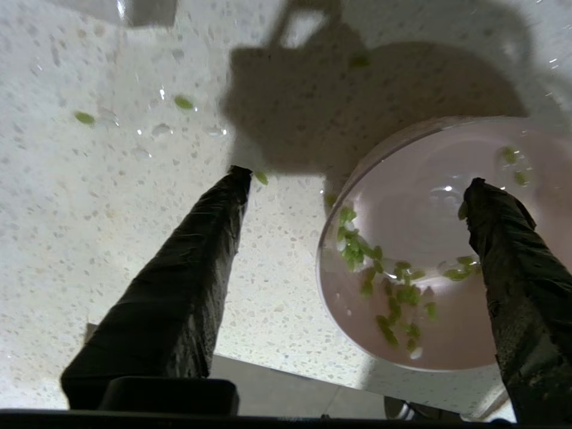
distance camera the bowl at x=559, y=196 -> 17.3 centimetres
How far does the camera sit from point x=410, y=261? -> 20.3 centimetres
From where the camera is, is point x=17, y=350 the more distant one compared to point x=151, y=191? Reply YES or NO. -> YES
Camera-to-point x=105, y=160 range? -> 19.8 centimetres
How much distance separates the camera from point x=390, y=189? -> 18.4 centimetres
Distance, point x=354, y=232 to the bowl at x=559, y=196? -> 10.0 centimetres
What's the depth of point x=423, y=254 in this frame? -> 19.9 centimetres
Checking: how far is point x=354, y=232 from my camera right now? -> 19.8 centimetres
